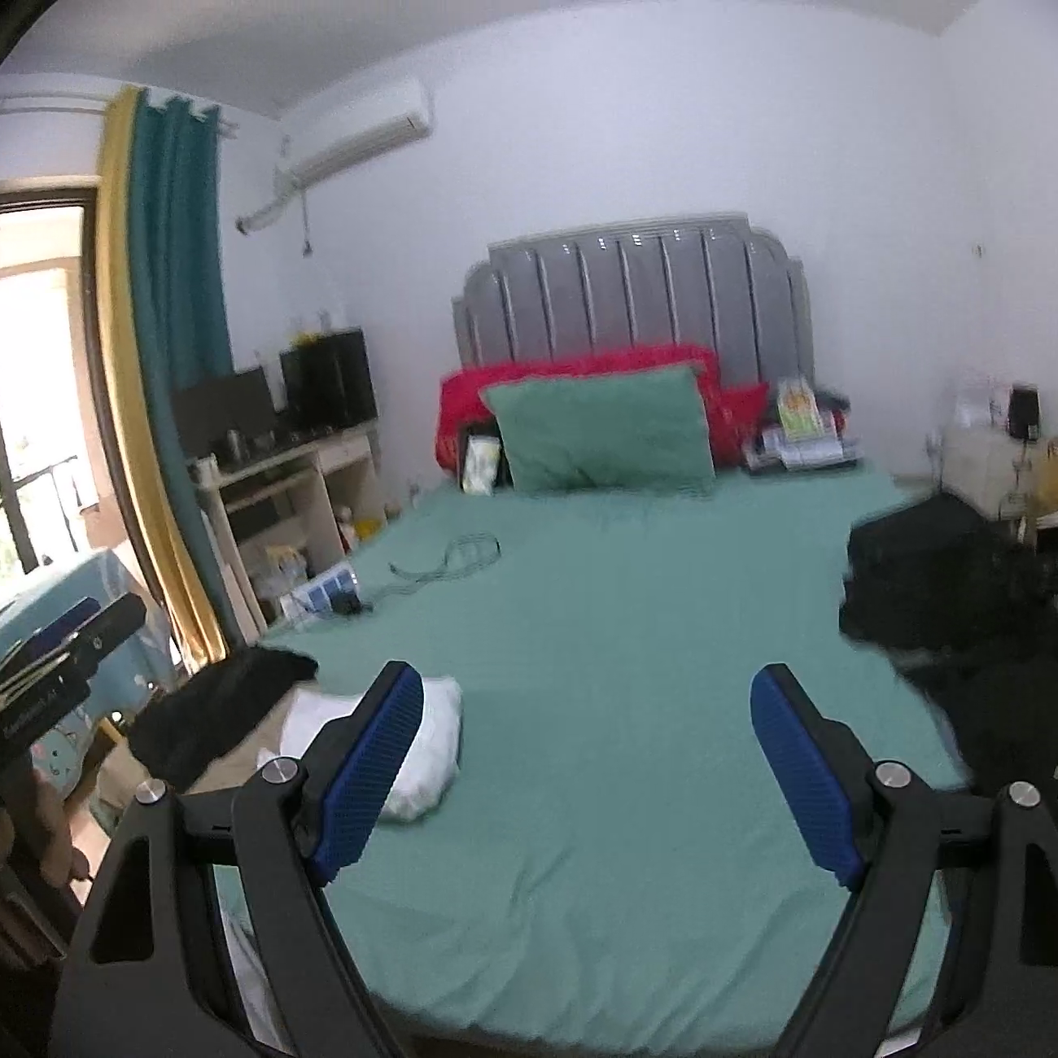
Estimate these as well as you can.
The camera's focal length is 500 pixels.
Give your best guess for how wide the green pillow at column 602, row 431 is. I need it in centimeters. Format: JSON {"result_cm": 32.6}
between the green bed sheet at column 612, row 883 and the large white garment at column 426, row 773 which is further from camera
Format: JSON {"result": "large white garment"}
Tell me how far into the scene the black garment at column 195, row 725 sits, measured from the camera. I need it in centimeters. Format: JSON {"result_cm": 47.9}
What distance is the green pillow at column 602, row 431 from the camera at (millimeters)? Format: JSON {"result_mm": 1368}
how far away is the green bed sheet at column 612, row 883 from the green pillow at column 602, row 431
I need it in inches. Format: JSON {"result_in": 45.9}
